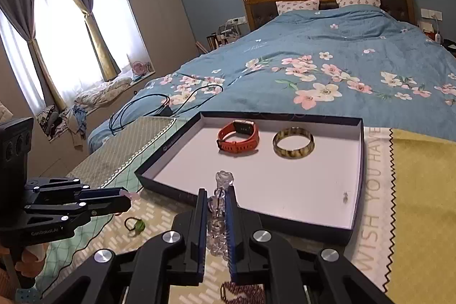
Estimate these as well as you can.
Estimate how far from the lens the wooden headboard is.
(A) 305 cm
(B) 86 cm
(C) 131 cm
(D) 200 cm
D
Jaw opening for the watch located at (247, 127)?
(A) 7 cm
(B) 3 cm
A
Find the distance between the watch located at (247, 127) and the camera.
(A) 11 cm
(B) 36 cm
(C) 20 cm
B
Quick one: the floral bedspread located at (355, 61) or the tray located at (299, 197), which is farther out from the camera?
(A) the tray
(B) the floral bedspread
B
